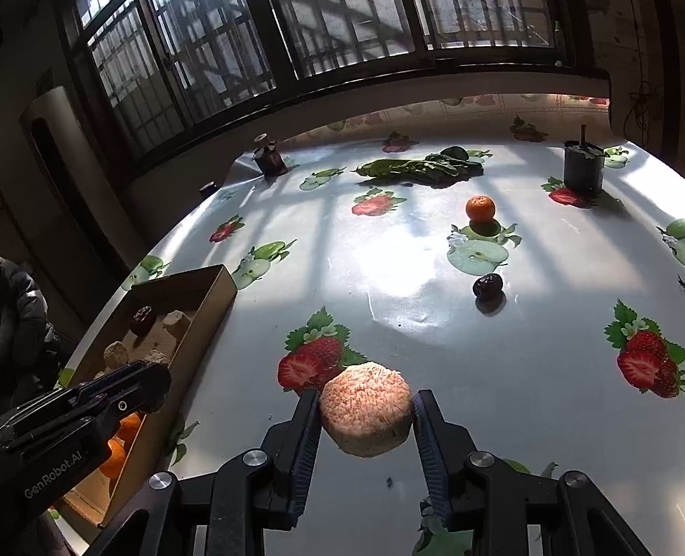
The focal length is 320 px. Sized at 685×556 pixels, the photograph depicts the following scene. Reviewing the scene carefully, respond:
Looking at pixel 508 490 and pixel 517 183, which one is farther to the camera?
pixel 517 183

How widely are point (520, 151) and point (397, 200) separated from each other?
25.9cm

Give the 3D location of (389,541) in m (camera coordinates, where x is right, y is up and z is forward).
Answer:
(0.023, -0.140, 0.128)

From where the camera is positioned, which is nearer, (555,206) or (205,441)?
(205,441)

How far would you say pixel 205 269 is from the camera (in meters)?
0.351

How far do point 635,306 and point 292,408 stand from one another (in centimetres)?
28.8

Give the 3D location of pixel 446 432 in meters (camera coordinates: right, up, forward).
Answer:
(0.031, -0.047, 0.086)

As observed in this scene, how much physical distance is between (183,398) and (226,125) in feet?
4.762

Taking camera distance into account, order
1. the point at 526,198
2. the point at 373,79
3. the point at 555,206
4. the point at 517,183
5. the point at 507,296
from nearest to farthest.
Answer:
the point at 507,296, the point at 555,206, the point at 526,198, the point at 517,183, the point at 373,79

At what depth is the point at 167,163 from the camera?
1.540 m

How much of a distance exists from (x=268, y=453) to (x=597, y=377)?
0.205m

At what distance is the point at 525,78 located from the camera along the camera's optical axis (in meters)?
0.905

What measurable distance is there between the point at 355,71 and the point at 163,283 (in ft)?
4.096

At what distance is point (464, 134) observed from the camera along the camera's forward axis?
56.0 cm

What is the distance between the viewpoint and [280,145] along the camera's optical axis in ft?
2.472

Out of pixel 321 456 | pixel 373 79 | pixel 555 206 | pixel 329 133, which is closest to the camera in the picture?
pixel 321 456

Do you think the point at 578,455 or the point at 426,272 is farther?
the point at 426,272

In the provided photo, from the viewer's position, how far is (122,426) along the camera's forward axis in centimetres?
21.2

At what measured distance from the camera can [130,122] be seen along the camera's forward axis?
1.620 metres

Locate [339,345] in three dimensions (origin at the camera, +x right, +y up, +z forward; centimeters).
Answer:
(-0.3, -5.4, 25.2)

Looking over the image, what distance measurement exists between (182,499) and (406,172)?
477 millimetres

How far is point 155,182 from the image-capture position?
1632mm

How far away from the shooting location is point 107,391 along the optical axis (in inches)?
5.02
